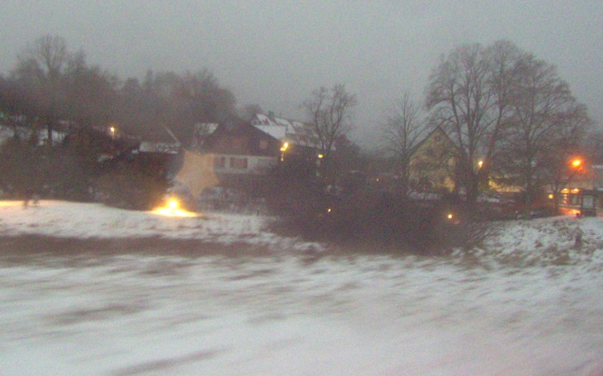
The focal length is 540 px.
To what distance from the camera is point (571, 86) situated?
59.8 m

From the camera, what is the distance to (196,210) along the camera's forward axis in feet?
181

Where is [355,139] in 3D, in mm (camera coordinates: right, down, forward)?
(6826, -6048, 73506)

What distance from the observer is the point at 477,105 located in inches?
3073

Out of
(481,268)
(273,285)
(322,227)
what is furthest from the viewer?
(322,227)

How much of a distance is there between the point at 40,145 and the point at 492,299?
170ft

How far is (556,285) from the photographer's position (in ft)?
39.9

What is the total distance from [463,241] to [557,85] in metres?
32.7

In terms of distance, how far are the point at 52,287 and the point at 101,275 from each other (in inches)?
79.5

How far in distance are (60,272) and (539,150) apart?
59.8 meters

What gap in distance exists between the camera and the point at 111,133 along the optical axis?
59.5 meters

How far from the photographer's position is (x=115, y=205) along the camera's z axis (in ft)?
158

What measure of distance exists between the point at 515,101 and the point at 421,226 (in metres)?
36.6

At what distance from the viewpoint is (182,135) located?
169ft

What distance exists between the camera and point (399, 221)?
3240 cm

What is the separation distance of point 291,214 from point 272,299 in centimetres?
3405

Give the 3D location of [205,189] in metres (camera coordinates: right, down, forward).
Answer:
(-12.83, 0.13, 70.34)

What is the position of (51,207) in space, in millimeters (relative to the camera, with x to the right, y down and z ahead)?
(-20041, 1447, 40591)

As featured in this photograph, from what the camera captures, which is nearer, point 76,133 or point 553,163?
point 76,133

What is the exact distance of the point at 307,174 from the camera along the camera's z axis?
67.8 m

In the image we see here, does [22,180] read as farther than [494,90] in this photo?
No

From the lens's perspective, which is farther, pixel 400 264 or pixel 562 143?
pixel 562 143

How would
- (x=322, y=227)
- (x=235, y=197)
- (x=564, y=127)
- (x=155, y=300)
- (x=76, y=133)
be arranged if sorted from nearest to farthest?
1. (x=155, y=300)
2. (x=322, y=227)
3. (x=76, y=133)
4. (x=235, y=197)
5. (x=564, y=127)
